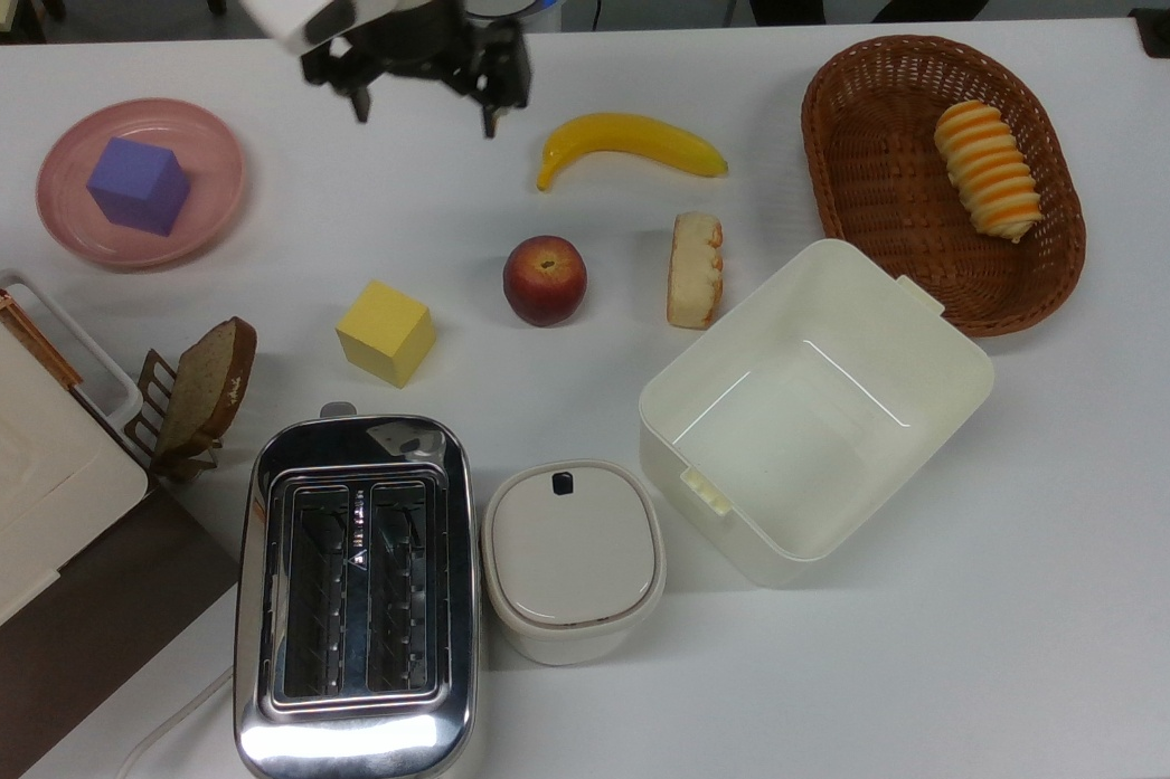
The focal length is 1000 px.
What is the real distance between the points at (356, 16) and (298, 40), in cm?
3.4
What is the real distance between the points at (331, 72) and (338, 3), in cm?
15.7
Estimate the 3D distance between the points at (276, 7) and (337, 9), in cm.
3.0
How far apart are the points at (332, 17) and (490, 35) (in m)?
0.12
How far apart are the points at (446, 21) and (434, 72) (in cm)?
5.4
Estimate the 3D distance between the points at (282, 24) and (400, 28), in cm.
7.9
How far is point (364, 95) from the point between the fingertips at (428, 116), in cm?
4.7
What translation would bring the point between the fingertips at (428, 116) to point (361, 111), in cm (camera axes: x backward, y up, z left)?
1.6, -0.1, 4.5
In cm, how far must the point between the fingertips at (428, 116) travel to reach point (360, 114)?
4.8
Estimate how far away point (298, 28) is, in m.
0.52
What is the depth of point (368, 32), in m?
0.57
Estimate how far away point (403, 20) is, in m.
0.56
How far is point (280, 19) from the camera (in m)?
0.51
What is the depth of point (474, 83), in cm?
65.2
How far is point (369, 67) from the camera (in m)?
0.64
